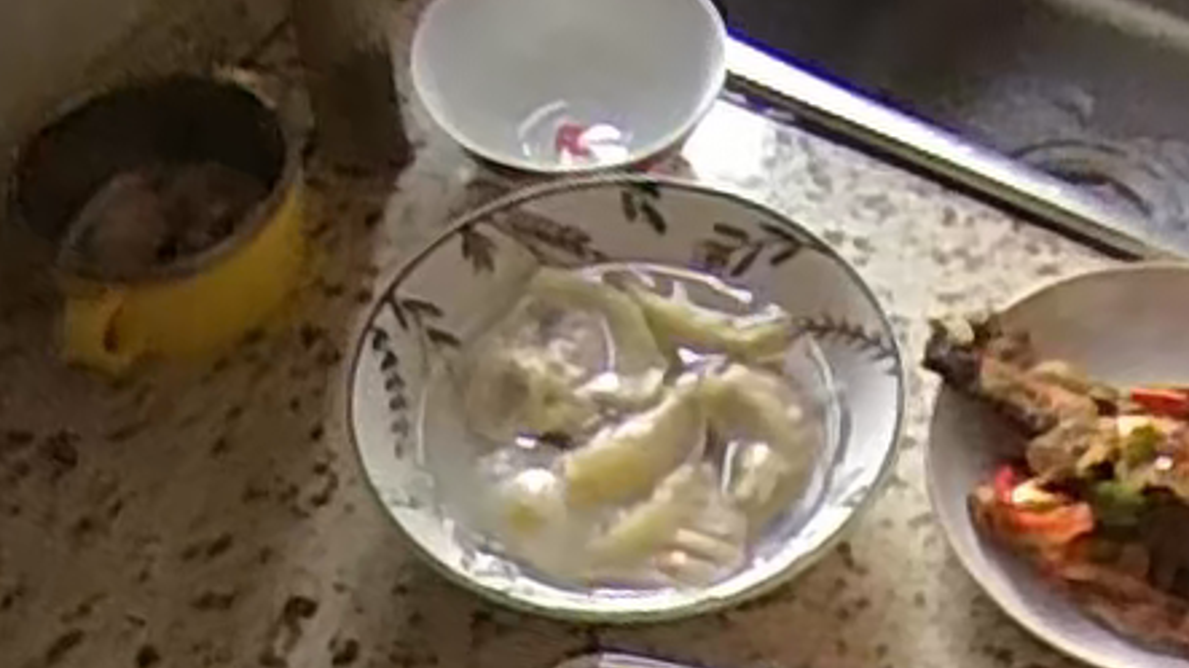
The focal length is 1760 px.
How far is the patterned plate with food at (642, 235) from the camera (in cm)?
58.4
